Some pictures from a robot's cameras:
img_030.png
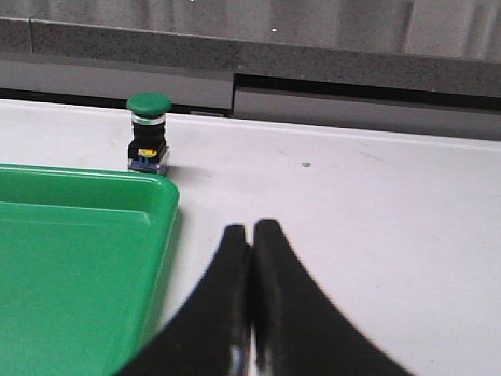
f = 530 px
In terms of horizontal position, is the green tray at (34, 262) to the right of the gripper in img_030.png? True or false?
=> False
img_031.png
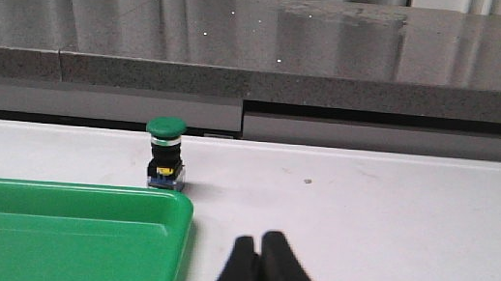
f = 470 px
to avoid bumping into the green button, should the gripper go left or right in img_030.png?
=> Right
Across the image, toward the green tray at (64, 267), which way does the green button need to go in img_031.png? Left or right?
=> Left
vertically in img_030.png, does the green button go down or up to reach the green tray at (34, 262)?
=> Down
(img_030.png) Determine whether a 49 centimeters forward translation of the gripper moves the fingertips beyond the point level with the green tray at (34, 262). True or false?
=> True
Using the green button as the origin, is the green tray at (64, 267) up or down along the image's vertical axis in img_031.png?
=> Down
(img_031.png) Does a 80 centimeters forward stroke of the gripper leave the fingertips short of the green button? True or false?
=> False
